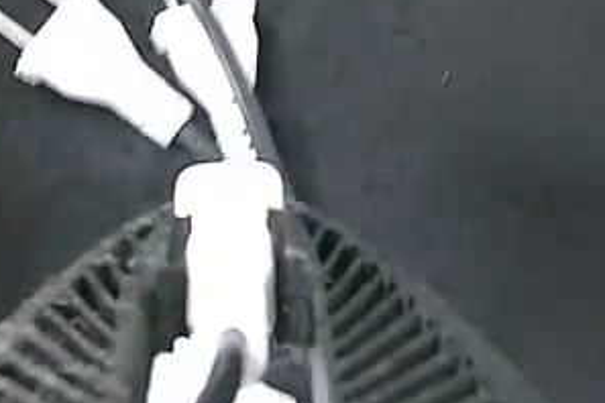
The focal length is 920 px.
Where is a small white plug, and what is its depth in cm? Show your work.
Position in the image: (84, 58)
Edge pixels: (52, 87), (123, 29)
Span in the image = sqrt((123 - 52)^2 + (87 - 29)^2) = 92 px
True span ≈ 2.1 cm
Depth = focal length * true span / span in the image = 920 * 2.1 / 92 = 21.0 cm
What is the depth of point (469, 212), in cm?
21.3
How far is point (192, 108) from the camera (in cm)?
21.5
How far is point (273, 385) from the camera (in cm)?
20.5
